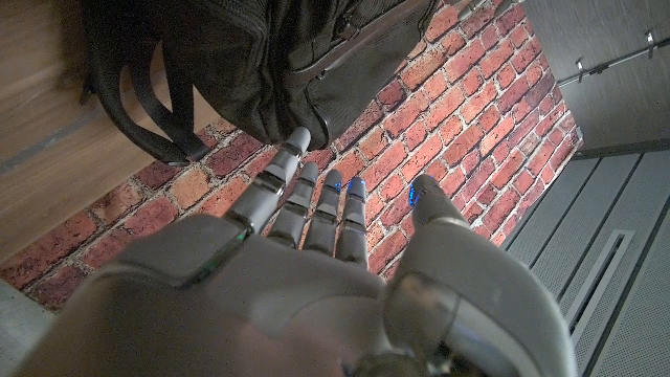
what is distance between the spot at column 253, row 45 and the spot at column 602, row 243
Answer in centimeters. 201.4cm
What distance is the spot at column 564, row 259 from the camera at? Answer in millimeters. 1373mm
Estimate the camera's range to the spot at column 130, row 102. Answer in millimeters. 300mm
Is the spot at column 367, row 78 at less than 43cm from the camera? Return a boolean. true
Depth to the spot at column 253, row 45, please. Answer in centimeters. 14.6cm
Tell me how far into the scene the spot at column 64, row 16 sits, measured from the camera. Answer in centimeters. 17.8cm
